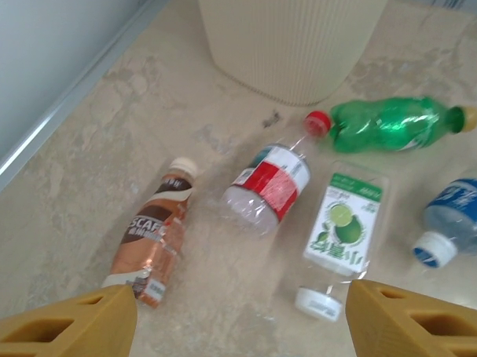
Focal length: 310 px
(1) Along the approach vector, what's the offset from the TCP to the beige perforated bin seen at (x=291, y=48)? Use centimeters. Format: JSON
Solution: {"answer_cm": 28.7}
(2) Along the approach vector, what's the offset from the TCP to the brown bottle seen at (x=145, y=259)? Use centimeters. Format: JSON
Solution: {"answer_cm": 14.4}
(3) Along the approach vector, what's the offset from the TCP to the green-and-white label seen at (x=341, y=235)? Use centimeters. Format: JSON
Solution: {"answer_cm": 17.2}
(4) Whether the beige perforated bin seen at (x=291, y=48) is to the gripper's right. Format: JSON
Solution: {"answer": true}
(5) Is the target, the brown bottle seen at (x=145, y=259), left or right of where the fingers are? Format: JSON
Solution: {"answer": "left"}
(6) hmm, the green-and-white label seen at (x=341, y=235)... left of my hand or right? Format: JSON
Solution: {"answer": "right"}
